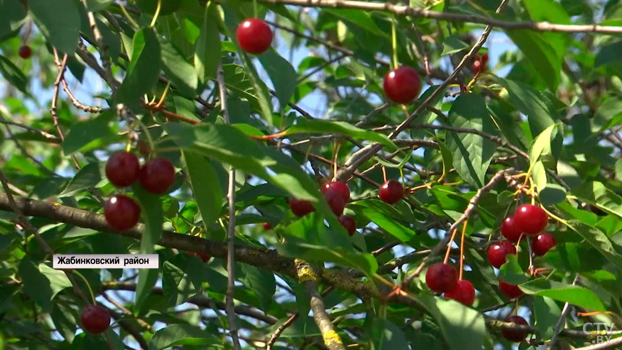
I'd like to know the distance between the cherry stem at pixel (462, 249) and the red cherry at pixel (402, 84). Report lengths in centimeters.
9.0 cm.
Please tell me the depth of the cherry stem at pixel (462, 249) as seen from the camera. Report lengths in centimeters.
55.3 cm.
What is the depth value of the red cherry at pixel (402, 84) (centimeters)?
55.4 cm.
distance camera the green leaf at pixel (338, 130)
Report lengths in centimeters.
52.5 cm.
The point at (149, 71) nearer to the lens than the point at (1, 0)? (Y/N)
Y.
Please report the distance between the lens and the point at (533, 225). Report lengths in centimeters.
58.1 cm.
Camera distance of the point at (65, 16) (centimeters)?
55.6 cm.
